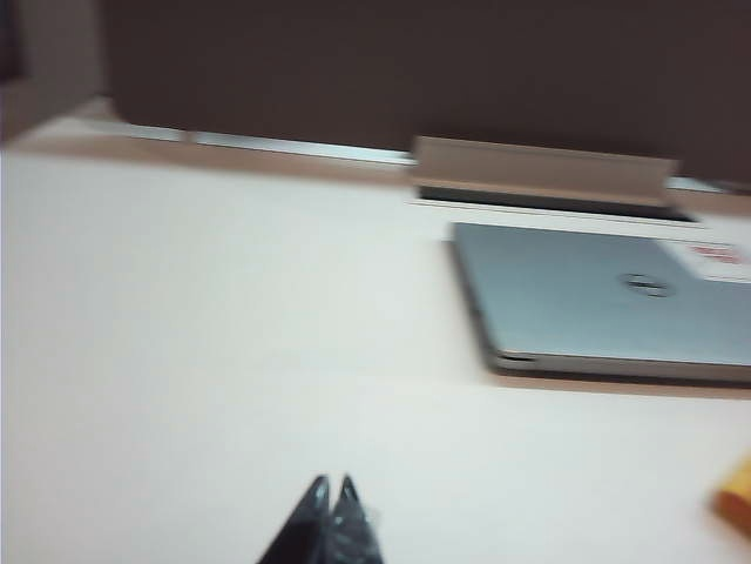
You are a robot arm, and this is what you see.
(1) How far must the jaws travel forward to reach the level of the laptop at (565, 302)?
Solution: about 30.8 cm
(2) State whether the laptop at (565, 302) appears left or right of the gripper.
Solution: right
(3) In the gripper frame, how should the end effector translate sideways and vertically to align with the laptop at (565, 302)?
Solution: right by 15.2 cm / down by 14.4 cm
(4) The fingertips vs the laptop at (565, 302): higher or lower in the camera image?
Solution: lower
